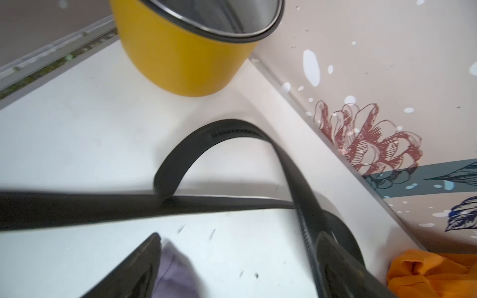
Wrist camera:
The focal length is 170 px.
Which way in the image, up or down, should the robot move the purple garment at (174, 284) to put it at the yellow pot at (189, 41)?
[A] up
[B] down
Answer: [A] up
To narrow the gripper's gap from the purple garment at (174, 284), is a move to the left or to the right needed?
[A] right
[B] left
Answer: [B] left
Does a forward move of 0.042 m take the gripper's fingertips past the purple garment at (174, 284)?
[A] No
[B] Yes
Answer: [B] Yes
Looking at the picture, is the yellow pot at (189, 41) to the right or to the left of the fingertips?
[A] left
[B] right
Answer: [A] left
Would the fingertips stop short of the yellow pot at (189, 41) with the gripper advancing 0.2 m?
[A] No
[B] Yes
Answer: [A] No
